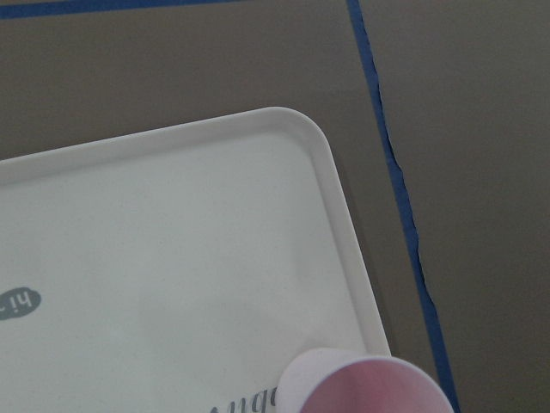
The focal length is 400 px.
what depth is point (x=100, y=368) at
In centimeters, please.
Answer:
The camera is 22.8 cm from point (x=100, y=368).
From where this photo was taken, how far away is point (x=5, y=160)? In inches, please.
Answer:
Depth: 9.2 in.
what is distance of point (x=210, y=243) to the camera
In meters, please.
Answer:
It's roughly 0.250 m from the lens.
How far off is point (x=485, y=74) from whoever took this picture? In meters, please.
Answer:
I'd estimate 0.307 m.
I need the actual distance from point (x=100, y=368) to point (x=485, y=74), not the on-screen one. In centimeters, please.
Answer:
It comes to 33.5 cm.
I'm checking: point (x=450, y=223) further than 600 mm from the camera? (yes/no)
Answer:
no
